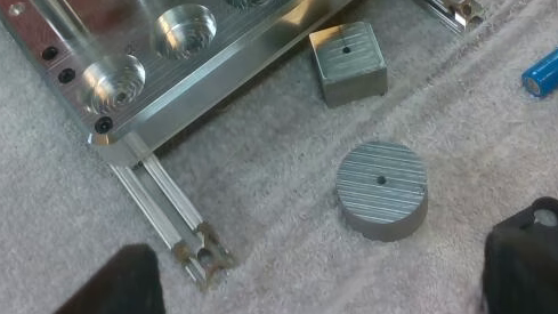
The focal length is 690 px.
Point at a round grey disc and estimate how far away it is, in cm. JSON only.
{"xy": [381, 176], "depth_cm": 38.1}
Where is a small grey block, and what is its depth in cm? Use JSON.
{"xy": [348, 58], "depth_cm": 42.4}
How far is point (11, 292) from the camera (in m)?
0.412
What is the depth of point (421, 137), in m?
0.419
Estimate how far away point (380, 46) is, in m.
0.459
